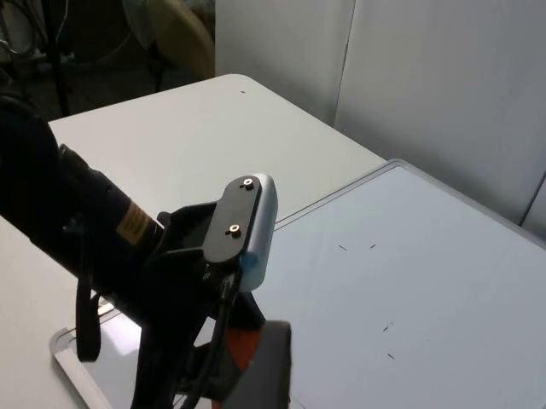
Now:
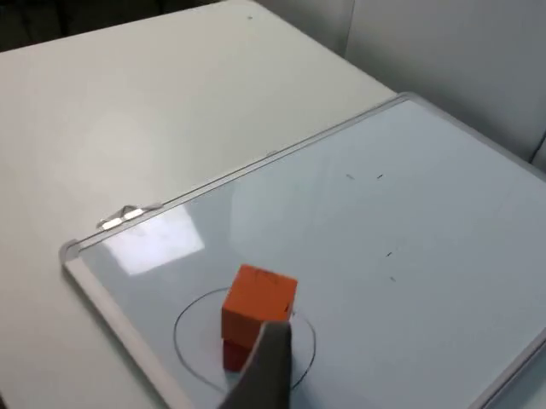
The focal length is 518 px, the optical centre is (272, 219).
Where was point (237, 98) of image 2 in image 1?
[230, 172]
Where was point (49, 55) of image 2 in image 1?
hidden
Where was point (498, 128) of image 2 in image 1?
[488, 192]
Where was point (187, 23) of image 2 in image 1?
[180, 100]
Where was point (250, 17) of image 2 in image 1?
[243, 91]
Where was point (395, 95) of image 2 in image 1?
[385, 163]
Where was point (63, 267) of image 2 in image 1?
[53, 358]
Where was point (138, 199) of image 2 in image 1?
hidden
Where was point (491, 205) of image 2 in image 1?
[487, 272]
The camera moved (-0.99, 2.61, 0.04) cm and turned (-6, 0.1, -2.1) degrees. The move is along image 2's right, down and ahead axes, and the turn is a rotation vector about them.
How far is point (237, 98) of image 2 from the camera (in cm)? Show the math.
Same point in image 1: (230, 172)
Lens distortion: small
Without the rotation = (230, 172) rotated by (6, -0.1, 2.1) degrees = (231, 115)
Shift in y = 115 − 98 = 17 px
Pixels from centre = 115 − 219 = -104 px
Depth = (focal length × move down − pixels from centre × move ahead) ÷ shift = (518 × 2.61 − (-104) × 0.04) ÷ 17 = (1351.98 − (-4.16)) ÷ 17 = 1356.14 ÷ 17 = 79.8 cm
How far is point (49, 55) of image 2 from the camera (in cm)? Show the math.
Same point in image 1: hidden, so can't triangulate
Depth by eye ≈ 81.3 cm
